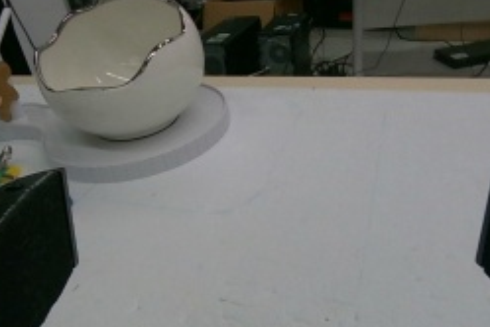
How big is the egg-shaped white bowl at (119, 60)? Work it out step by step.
Actual span ≈ 12.3 cm
Opposite edges: (47, 101), (197, 35)
Span in pixels = √((197 - 47)² + (101 - 35)²) = 164 px
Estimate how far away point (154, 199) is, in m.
0.299
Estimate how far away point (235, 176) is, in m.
0.309
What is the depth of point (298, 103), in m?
0.398
